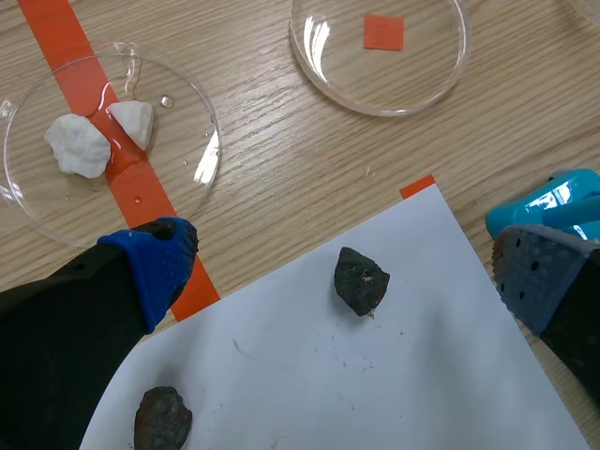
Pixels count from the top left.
Ignore everything else; how wide is the small dark stone at column 359, row 280? Roughly is fine. Answer: The small dark stone at column 359, row 280 is approximately 1 in in width.
Checking: how far is the white paper sheet at column 276, row 369 from the small dark stone at column 359, row 280? Roughly is fine. Answer: Measured in 3D, the distance from the white paper sheet at column 276, row 369 to the small dark stone at column 359, row 280 is 2 in.
